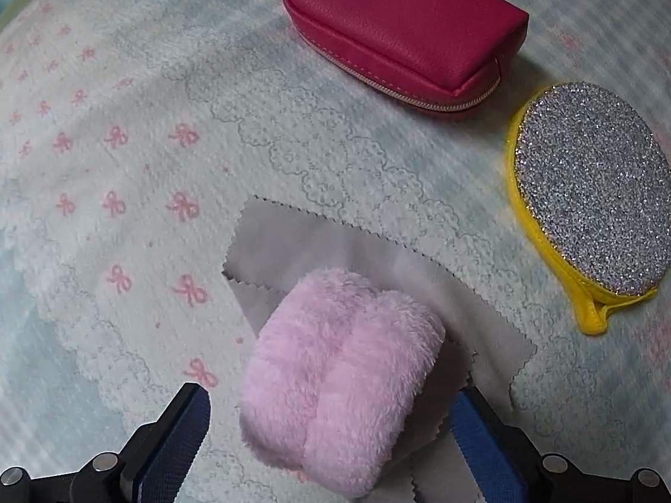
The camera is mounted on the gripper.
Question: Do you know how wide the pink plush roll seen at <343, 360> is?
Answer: 0.048 metres

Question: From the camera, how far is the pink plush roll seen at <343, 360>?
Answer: 0.100 metres

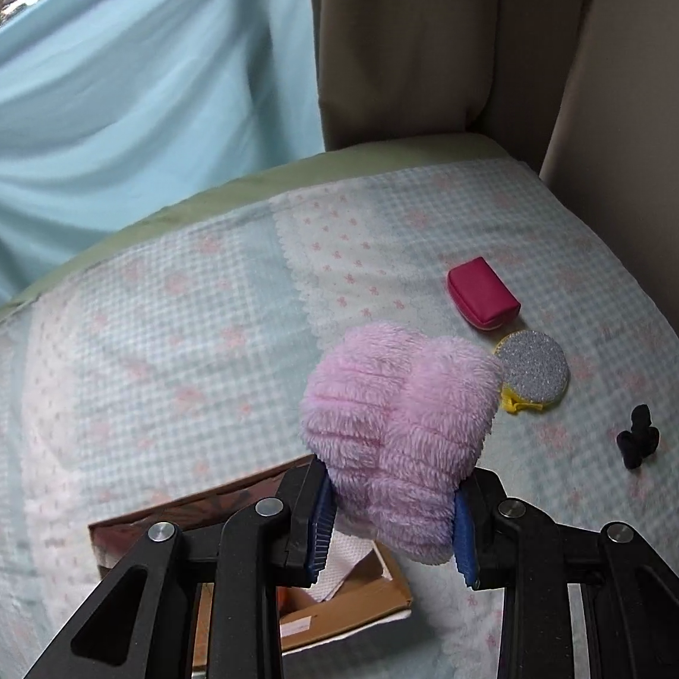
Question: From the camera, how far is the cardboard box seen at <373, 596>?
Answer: 0.295 metres

